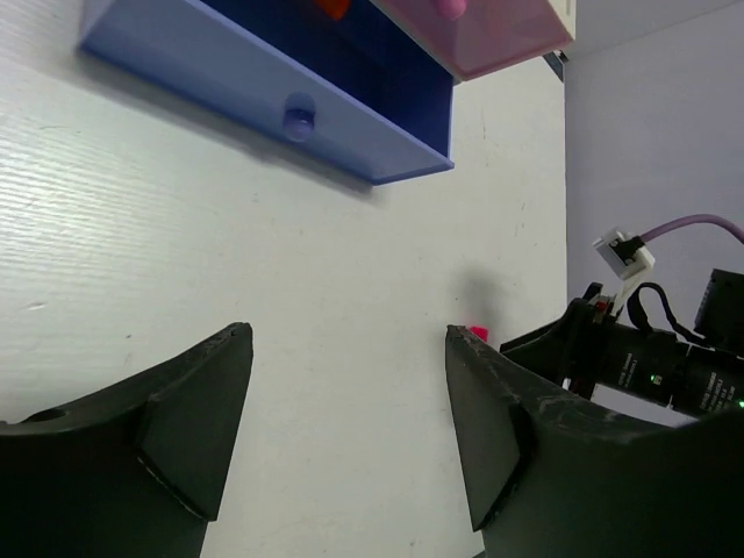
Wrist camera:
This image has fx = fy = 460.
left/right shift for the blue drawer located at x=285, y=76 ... Left by 4 cm
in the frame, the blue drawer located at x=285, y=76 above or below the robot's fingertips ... Above
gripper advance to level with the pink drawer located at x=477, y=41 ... 22 cm
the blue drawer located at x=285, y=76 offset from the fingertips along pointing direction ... 15 cm
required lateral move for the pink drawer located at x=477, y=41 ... Right
